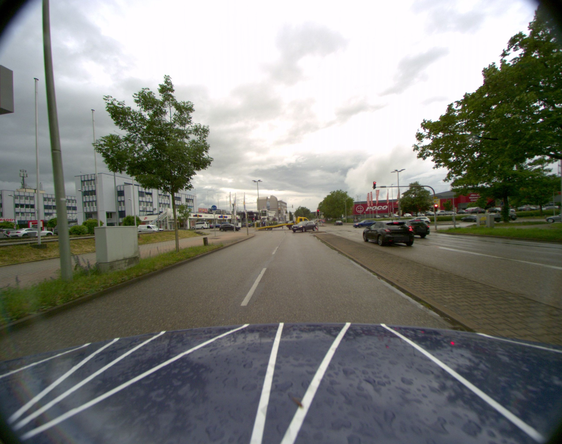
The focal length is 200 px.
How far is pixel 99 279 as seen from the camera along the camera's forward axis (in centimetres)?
533

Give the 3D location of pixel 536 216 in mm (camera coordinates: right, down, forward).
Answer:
(55703, -1718, 43137)

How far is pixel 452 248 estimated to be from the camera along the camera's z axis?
10411 millimetres

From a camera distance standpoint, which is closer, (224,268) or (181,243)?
(224,268)

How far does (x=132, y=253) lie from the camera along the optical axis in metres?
6.34

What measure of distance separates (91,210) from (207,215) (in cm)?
3134

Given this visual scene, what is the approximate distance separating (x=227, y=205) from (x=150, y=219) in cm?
2717

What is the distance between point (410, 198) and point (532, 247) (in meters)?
38.3

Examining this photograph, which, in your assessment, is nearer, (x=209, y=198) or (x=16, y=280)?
(x=16, y=280)

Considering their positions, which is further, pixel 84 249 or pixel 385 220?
pixel 385 220

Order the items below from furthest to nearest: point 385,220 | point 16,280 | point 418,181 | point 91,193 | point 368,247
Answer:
point 91,193 > point 385,220 > point 418,181 > point 368,247 > point 16,280

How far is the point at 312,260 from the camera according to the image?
8.40 metres

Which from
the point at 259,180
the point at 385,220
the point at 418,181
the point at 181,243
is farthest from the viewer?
the point at 385,220

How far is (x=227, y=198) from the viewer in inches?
3047

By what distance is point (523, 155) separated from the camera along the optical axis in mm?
9354

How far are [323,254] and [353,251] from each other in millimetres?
1654

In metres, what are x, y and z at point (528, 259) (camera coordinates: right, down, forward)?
(9.34, 1.33, 7.48)

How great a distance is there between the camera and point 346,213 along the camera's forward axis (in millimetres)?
76893

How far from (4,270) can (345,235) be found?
22027 mm

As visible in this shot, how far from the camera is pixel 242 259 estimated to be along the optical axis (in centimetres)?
895

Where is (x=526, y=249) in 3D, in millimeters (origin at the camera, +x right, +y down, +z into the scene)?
(12090, 1240, 9766)

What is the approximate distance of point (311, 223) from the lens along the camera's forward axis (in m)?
30.0

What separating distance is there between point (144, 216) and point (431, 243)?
66.5 meters
